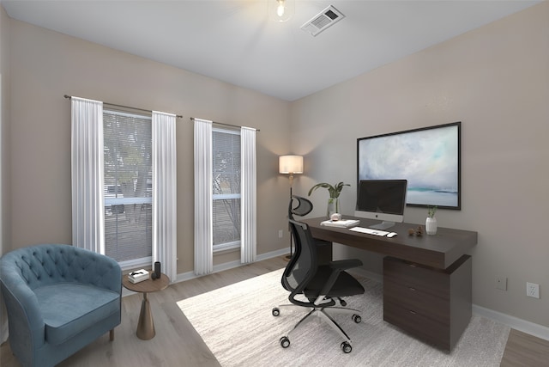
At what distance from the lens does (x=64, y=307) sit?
1.65 meters

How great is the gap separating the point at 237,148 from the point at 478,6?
309 cm

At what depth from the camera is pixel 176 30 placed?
91.9 inches

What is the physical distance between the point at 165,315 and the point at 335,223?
2.06m

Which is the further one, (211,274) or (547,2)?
(211,274)

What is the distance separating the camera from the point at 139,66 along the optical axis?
2.83 metres

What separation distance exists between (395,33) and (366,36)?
0.28 meters

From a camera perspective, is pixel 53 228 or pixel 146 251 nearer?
pixel 53 228

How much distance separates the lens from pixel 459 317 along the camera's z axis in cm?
192

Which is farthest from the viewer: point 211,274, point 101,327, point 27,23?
point 211,274

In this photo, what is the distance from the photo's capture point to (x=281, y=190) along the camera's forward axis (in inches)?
171

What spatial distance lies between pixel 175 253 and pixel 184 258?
22 cm

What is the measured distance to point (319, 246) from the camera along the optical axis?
3.07m

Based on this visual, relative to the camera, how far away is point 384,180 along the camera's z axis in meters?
2.48

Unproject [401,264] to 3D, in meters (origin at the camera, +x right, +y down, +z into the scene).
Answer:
(1.11, 0.71, 2.03)

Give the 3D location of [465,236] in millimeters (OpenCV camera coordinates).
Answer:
(1749, 487, 2127)

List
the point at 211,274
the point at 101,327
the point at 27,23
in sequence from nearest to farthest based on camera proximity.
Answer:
1. the point at 101,327
2. the point at 27,23
3. the point at 211,274

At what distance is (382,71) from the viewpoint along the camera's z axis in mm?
3049

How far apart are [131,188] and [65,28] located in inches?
67.5

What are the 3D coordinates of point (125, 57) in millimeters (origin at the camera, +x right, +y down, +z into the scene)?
(-1759, -1491, 2744)

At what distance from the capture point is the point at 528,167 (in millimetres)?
2047

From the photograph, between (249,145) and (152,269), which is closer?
(152,269)

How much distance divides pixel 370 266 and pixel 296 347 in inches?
68.6
